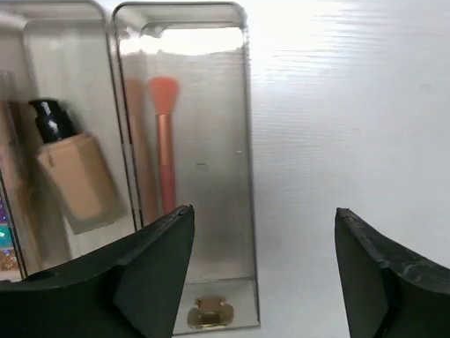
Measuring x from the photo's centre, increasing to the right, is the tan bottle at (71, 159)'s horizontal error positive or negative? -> negative
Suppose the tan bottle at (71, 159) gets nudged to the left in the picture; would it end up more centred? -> no
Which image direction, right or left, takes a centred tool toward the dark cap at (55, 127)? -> left
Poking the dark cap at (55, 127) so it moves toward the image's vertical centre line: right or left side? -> left
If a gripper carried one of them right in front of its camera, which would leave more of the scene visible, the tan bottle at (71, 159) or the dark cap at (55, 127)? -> the dark cap
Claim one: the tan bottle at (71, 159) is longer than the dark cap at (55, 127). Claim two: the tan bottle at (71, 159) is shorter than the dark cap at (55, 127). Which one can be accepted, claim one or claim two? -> claim one
